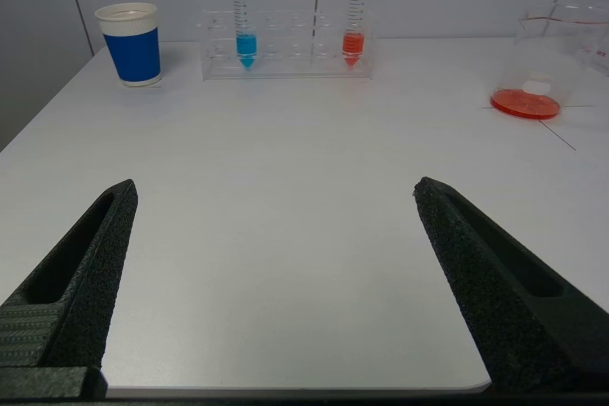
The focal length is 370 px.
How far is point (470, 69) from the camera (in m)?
0.533
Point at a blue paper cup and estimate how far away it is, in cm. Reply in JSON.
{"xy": [128, 21], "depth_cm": 44.9}
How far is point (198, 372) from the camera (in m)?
0.212
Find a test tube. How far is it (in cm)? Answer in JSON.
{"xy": [246, 40], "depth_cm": 49.9}
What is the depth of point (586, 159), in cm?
35.7
